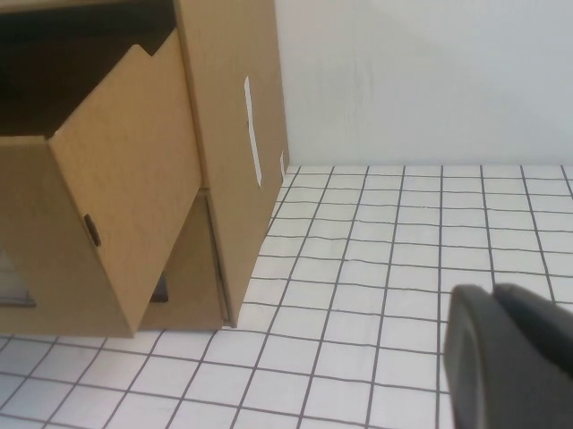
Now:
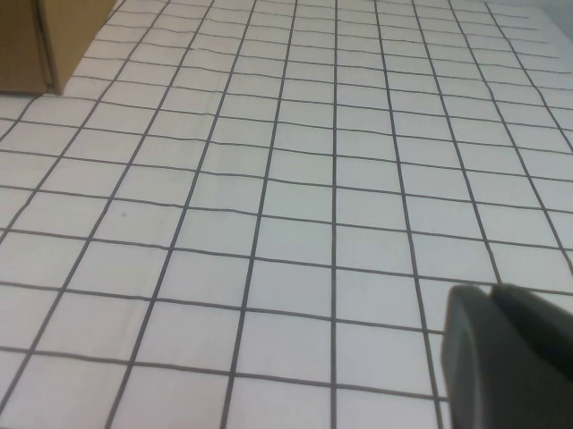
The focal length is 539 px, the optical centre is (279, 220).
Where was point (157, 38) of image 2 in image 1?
[313, 250]
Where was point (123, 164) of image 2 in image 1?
[295, 416]
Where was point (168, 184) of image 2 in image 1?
out of view
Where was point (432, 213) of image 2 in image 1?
out of view
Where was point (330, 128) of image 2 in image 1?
hidden
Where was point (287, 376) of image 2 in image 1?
out of view
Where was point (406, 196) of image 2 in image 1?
out of view
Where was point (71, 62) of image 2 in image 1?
[242, 290]
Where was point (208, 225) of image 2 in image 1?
out of view
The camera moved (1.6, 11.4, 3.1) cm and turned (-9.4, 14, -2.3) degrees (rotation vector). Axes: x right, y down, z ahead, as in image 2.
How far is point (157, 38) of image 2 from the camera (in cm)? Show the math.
In image 1: (313, 250)
Lens distortion: small
Without the rotation = (313, 250) rotated by (9.4, -14, 2.3) degrees = (180, 159)
Disparity in y = 159 - 38 = 121 px
Pixels from centre = 159 - 220 = -61 px
Depth = (focal length × move down - pixels from centre × move ahead) / disparity = (539 × 11.4 - (-61) × 3.1) / 121 = (6144.6 - (-189.1)) / 121 = 6333.7 / 121 = 52.3 cm
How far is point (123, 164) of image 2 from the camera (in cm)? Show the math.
In image 1: (295, 416)
Lens distortion: small
Without the rotation = (295, 416) rotated by (9.4, -14, 2.3) degrees = (157, 322)
Disparity in y = 322 - 164 = 158 px
Pixels from centre = 322 - 220 = 102 px
Depth = (focal length × move down - pixels from centre × move ahead) / disparity = (539 × 11.4 - 102 × 3.1) / 158 = (6144.6 - 316.2) / 158 = 5828.4 / 158 = 36.9 cm
